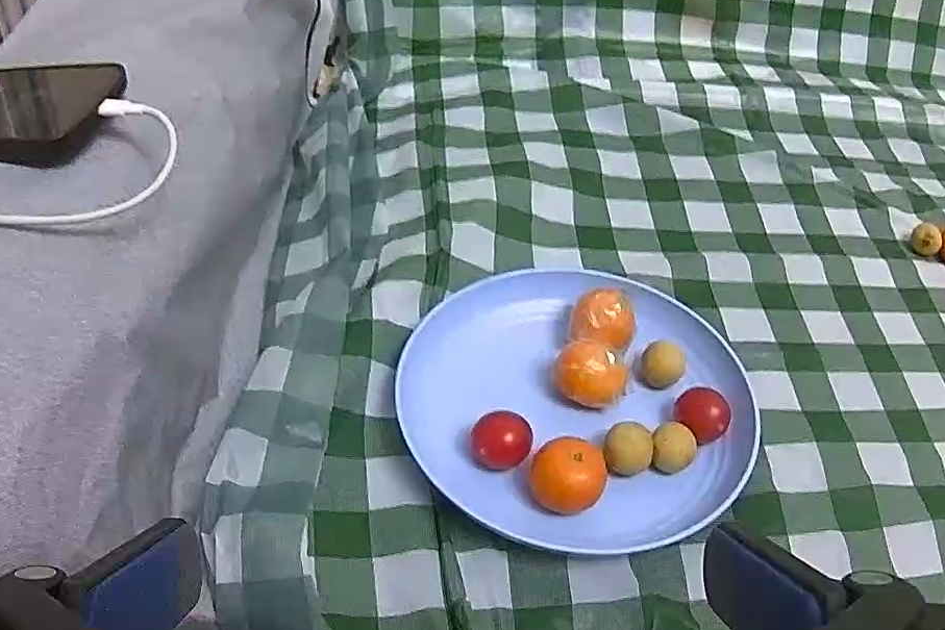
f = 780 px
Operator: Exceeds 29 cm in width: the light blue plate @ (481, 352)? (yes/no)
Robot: No
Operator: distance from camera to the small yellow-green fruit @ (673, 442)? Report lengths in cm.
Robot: Approx. 39.4 cm
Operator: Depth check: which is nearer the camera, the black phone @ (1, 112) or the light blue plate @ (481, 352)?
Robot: The black phone
